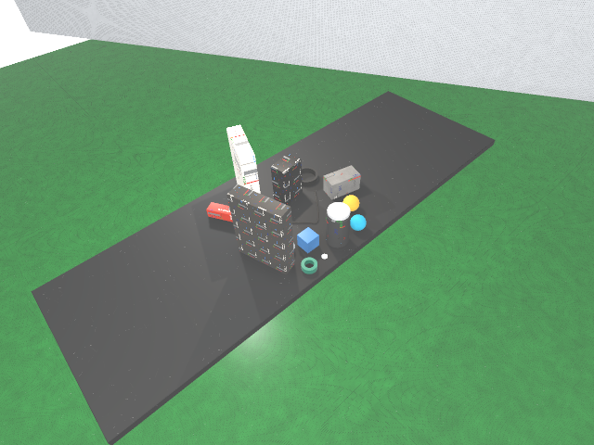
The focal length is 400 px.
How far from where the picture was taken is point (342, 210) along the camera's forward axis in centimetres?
127.7

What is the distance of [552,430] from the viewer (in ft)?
5.659

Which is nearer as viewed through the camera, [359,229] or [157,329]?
[157,329]

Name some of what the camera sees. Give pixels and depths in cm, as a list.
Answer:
- block (307, 239): 132.9 cm
- box (263, 228): 118.8 cm
- jar (338, 224): 127.6 cm

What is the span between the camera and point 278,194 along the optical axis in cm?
150.3

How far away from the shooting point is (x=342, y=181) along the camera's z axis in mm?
1488

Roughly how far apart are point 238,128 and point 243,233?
0.391 m

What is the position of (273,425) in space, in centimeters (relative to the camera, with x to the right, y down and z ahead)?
(-10.5, 90.5, 177.9)

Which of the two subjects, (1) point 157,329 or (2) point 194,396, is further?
(2) point 194,396

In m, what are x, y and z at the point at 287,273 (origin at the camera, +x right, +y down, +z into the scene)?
(-0.032, 0.164, 1.299)

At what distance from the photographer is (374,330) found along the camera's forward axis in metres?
2.073

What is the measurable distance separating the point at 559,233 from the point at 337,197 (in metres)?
1.744

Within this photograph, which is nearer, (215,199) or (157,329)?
(157,329)

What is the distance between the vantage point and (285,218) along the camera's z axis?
1.127 metres

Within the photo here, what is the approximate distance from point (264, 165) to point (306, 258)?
539mm

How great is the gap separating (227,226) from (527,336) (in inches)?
63.88

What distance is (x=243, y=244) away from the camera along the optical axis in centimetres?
132.1

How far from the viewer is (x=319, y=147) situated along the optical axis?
1753mm
